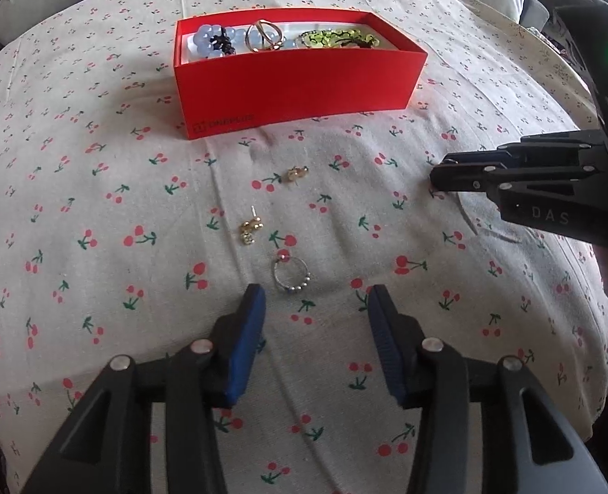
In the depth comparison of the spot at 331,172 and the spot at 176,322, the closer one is the spot at 176,322.
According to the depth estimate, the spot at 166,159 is 0.153 meters from the camera.
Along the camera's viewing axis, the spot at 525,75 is 0.298 meters out.
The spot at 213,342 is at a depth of 0.080 meters.
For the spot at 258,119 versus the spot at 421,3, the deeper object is the spot at 421,3.
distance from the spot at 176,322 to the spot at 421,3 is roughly 0.618 meters
